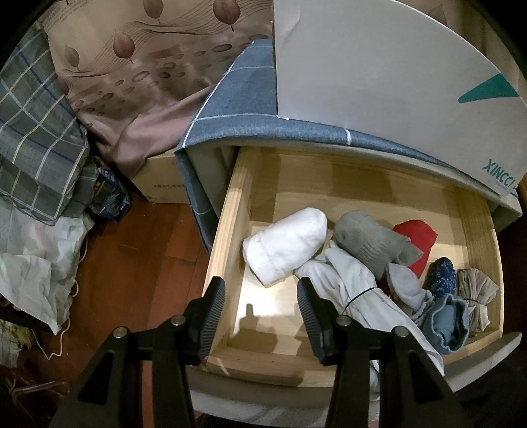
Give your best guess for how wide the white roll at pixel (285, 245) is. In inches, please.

Just about 2.1 in.

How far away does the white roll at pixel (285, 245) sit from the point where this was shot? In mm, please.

198 mm from the camera.

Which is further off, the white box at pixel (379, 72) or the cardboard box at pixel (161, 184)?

The cardboard box is deeper.

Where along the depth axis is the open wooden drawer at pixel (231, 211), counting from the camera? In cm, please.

Approximately 18.9 cm.

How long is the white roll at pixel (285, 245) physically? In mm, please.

89 mm, roughly.

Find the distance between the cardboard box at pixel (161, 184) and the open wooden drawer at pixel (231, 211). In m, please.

My estimate is 0.482 m.

